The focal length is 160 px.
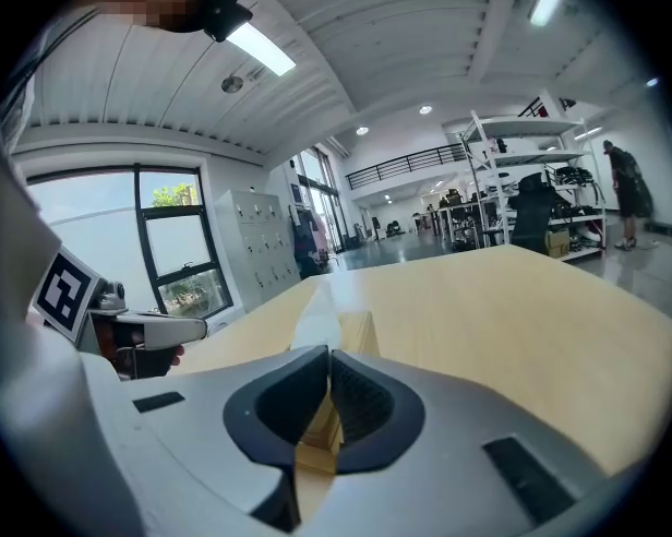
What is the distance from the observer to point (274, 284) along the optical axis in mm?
2022

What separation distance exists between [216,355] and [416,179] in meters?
4.72

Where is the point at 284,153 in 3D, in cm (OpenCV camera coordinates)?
(-85.0, -189.4, 233.5)

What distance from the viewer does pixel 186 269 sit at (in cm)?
161.5

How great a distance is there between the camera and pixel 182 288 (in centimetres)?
161.3

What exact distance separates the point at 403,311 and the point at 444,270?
0.27 metres

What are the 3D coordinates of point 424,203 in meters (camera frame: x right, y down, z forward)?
(2.349, -1.719, 3.908)

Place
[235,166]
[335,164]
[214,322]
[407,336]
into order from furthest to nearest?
[335,164] > [235,166] > [214,322] > [407,336]

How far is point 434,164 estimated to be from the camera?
340.1 cm

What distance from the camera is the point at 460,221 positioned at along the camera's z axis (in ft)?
10.57

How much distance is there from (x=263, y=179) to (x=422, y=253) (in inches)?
118.06

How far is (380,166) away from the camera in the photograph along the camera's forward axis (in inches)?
151.70

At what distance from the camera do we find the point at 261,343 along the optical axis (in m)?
0.34

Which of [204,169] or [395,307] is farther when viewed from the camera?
[204,169]

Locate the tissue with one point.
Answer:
(316, 314)

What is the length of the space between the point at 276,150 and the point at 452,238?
136.14 inches

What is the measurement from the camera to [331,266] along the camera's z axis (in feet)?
11.02

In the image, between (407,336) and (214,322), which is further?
(214,322)
